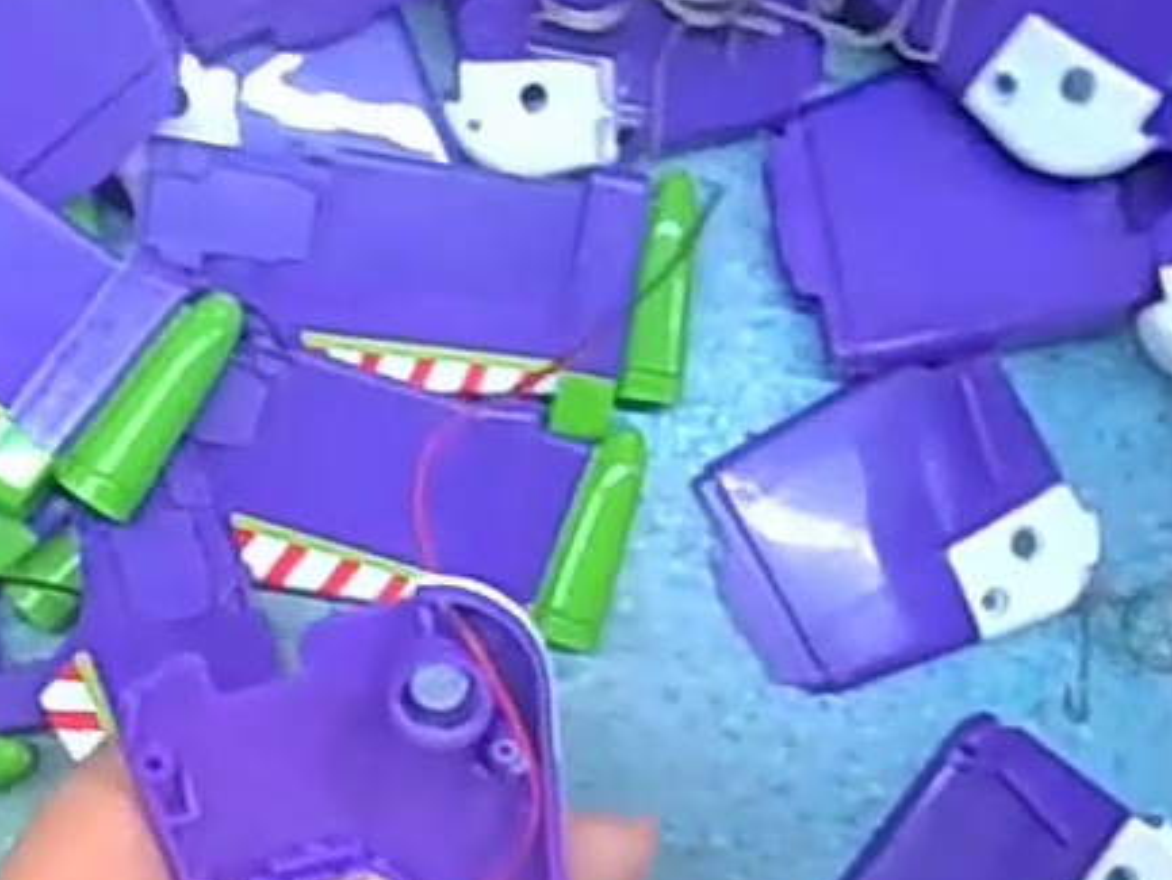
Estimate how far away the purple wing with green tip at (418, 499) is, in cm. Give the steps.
Endpoints: (193, 444), (629, 542)
Physical size: about 7.5 cm
Size in pixels = sqrt((629 - 193)^2 + (542 - 444)^2) = 447 px
Focal length: about 1740 px
Distance = focal length * physical size / size in pixels = 1740 * 7.5 / 447 = 29.2 cm
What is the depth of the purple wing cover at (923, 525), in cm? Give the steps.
Endpoints: (716, 584), (1059, 469)
Physical size: about 6.3 cm
Size in pixels = sqrt((1059 - 716)^2 + (584 - 469)^2) = 362 px
Distance = focal length * physical size / size in pixels = 1740 * 6.3 / 362 = 30.3 cm
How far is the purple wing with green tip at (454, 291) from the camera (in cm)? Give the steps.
Endpoints: (135, 239), (693, 274)
Physical size: about 9.1 cm
Size in pixels = sqrt((693 - 135)^2 + (274 - 239)^2) = 559 px
Distance = focal length * physical size / size in pixels = 1740 * 9.1 / 559 = 28.3 cm
